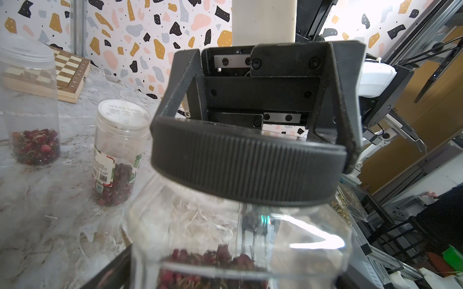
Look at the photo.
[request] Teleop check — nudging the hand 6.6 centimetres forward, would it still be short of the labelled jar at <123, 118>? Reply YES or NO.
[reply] YES.
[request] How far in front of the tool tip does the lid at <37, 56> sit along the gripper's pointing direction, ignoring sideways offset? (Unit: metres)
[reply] Estimated 0.169 metres.
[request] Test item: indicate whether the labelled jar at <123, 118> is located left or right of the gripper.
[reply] Looks like left.
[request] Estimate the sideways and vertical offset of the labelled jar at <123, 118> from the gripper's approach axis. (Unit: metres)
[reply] It's 0.140 metres to the left and 0.026 metres up.
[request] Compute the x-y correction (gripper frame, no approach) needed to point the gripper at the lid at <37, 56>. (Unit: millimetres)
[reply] To line the gripper up with the lid at <37, 56> in its own frame, it should move 238 millimetres to the left and 95 millimetres up.
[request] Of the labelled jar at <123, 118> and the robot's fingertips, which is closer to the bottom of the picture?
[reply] The robot's fingertips are nearer the bottom of the picture than the labelled jar at <123, 118>.
